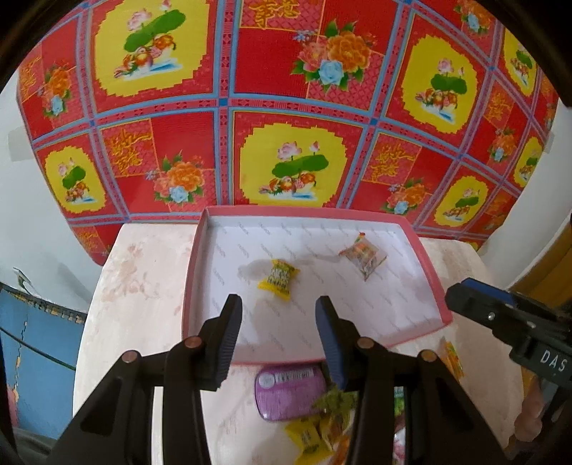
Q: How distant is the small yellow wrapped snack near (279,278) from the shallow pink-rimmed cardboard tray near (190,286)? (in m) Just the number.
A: 0.085
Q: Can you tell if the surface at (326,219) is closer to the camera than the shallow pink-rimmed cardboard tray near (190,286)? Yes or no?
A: No.
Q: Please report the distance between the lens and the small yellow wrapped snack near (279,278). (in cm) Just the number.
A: 21.1
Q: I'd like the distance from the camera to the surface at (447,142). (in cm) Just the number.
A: 18.7
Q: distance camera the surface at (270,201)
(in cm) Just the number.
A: 25.8
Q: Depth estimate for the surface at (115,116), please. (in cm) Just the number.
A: 14.5
